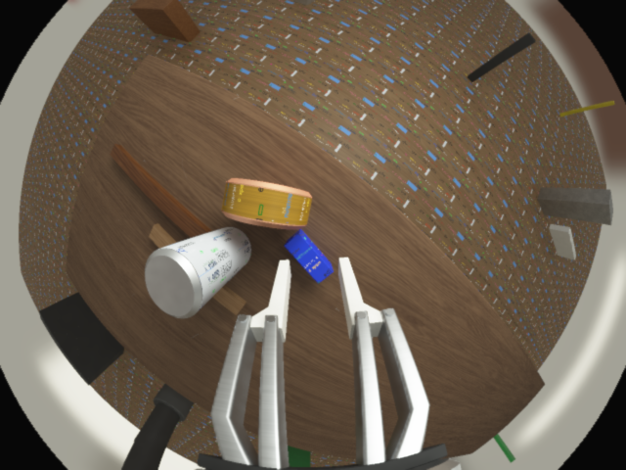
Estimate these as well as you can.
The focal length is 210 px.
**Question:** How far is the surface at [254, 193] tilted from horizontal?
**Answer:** 3°

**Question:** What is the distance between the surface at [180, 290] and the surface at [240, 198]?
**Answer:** 8.4 cm

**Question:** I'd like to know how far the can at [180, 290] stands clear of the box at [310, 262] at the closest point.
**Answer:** 4.4 cm

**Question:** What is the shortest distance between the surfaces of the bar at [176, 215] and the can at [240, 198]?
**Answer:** 4.9 cm

